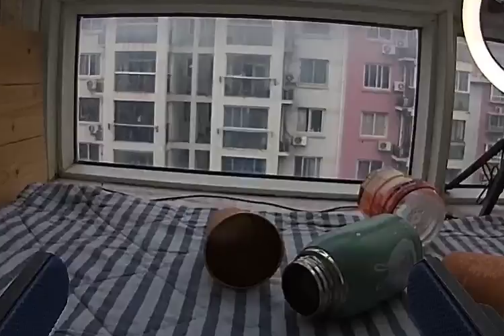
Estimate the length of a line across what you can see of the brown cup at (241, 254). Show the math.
Real span ~ 7.5 cm
Endpoints: (232, 288), (253, 211)
Span in the image = sqrt((253 - 232)**2 + (288 - 211)**2) = 80 px
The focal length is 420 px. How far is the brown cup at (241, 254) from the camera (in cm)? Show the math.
Depth = focal length * real span / span in the image = 420 * 7.5 / 80 = 39.4 cm
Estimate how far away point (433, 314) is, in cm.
8.8
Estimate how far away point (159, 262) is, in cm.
40.8
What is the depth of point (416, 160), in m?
0.700
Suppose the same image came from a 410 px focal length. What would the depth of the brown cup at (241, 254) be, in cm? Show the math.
Depth = focal length * real span / span in the image = 410 * 7.5 / 80 = 38.4 cm
